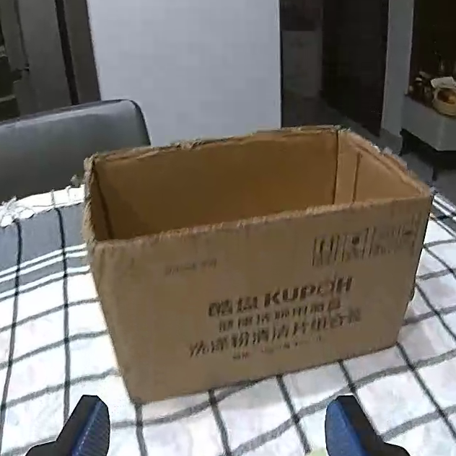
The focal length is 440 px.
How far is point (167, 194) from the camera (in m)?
0.387
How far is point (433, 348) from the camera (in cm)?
36.7
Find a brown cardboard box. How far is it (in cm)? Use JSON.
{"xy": [248, 257], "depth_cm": 27.0}
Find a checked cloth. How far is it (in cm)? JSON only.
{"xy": [7, 339], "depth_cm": 40.9}
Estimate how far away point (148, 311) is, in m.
0.279
